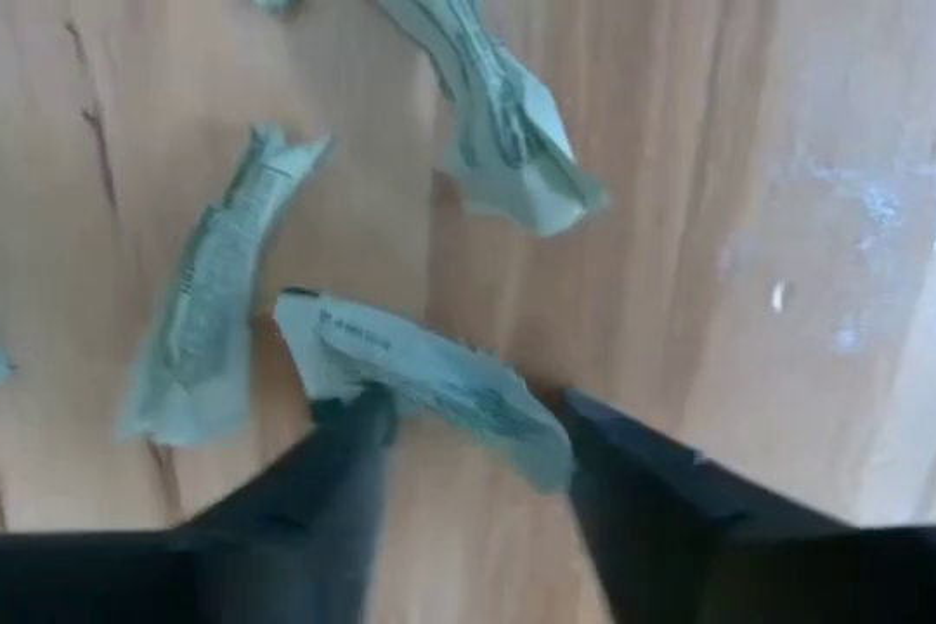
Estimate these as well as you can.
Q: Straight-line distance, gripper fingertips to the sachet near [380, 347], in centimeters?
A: ~2.7 cm.
